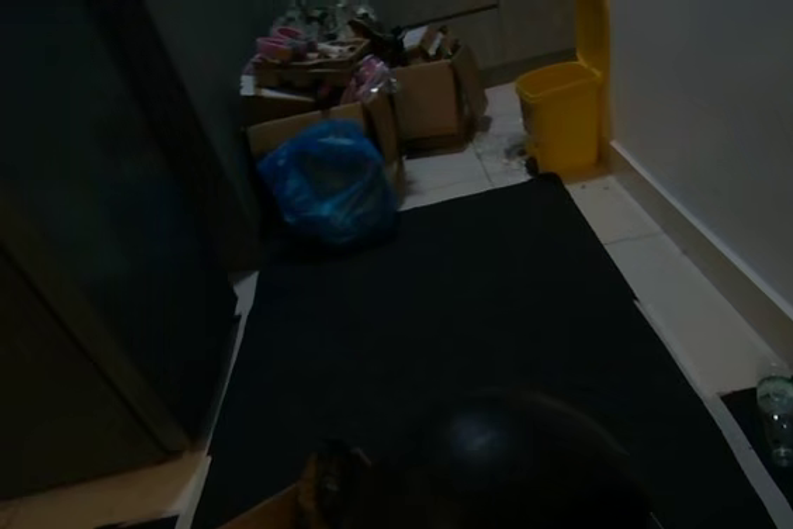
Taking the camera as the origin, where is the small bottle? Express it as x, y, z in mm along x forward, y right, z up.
[883, 506, -95]
